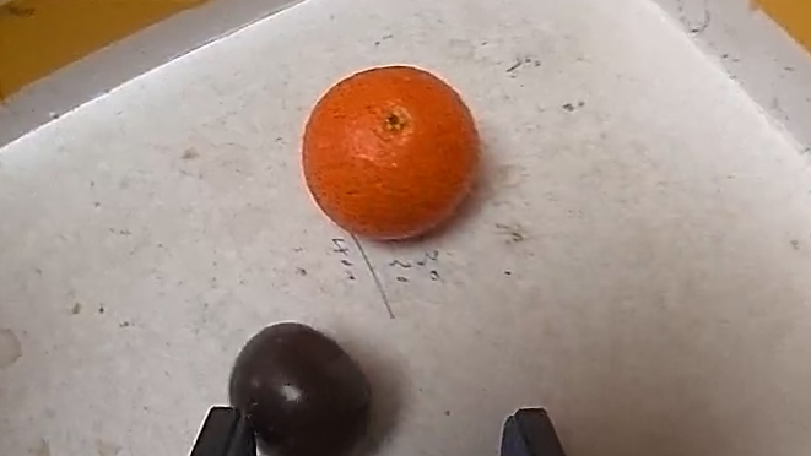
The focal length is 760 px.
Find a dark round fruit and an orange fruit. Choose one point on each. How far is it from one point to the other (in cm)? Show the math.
Dark round fruit: at (297, 386), depth ≈ 12.4 cm
Orange fruit: at (392, 142), depth ≈ 13.9 cm
Offset across the image ≈ 4.5 cm
Depth offset = 13.9 - 12.4 = 1.5 cm
Straight-line distance = √(offset across the image² + depth offset²) = √(4.5² + 1.5²) = 4.7 cm
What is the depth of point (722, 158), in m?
0.167
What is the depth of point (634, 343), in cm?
14.6
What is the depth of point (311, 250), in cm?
16.0
